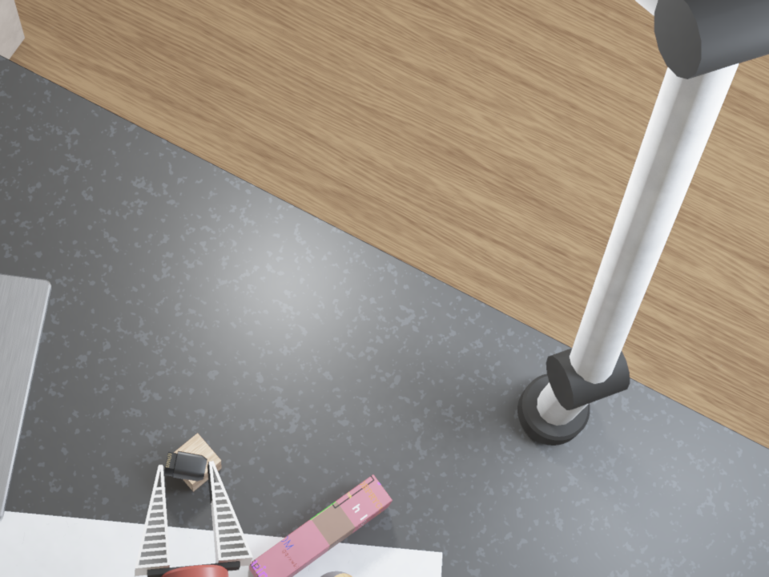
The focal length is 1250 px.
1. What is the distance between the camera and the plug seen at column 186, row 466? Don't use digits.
One hundred twenty-eight centimetres
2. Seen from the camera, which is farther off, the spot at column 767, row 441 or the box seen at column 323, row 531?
The spot at column 767, row 441
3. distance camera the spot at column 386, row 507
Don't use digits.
One hundred fifty-two centimetres
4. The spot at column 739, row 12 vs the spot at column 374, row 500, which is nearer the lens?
The spot at column 739, row 12
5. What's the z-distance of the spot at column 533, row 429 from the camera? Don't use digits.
One hundred fifty-five centimetres
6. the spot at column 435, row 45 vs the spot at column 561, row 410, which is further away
The spot at column 435, row 45
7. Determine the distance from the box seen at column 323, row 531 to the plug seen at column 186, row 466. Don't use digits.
Twenty-five centimetres
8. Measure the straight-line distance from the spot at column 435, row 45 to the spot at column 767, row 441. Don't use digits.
One hundred ten centimetres
